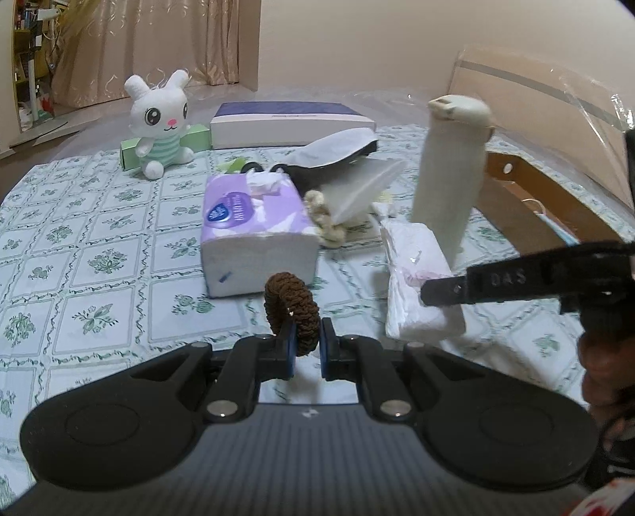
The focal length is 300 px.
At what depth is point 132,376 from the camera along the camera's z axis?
6.8 cm

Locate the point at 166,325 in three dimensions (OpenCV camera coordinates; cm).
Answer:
(-11.8, 6.0, 21.9)

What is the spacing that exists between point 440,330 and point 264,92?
135.6 centimetres

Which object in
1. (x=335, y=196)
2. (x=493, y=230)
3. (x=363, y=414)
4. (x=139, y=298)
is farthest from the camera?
(x=493, y=230)

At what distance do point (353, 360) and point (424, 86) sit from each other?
1.848 metres

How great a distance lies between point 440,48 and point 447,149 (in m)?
1.708

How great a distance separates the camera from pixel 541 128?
1028 millimetres

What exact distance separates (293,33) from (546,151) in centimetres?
130.2

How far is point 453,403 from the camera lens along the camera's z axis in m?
0.057

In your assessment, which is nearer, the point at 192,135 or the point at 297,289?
the point at 297,289

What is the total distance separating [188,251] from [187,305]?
0.080 metres

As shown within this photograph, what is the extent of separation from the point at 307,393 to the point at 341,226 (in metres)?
0.189

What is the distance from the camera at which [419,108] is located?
3.747 feet

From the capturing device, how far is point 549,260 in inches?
3.59

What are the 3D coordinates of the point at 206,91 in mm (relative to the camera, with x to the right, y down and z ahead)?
(-561, -881, 1380)

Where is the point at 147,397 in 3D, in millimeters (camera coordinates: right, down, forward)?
(-39, 35, 58)

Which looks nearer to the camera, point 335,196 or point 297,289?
point 297,289

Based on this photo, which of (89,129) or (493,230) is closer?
(493,230)

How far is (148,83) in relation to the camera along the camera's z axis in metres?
1.522

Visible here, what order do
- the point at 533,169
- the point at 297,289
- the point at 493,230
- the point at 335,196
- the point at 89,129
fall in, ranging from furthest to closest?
1. the point at 89,129
2. the point at 533,169
3. the point at 493,230
4. the point at 335,196
5. the point at 297,289

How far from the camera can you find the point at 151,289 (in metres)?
0.247

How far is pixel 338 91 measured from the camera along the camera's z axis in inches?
51.96

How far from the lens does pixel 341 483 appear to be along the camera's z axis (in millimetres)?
39
